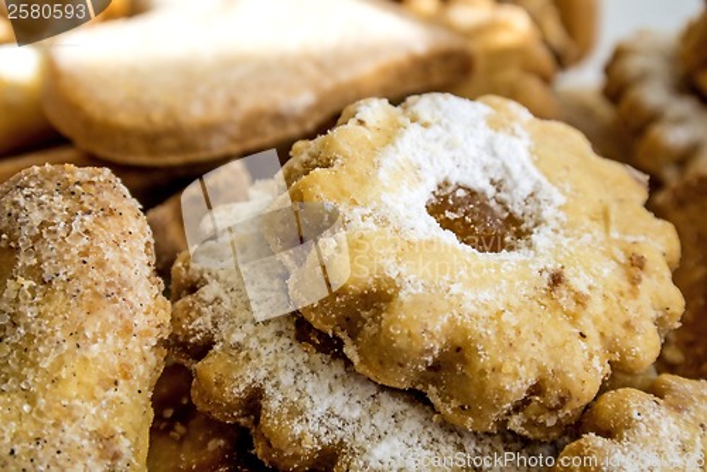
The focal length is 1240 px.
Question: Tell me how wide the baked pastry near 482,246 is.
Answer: 5.1 cm

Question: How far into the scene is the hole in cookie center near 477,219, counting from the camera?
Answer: 16.1 cm

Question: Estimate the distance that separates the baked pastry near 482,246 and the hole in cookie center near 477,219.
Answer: 0.6 cm

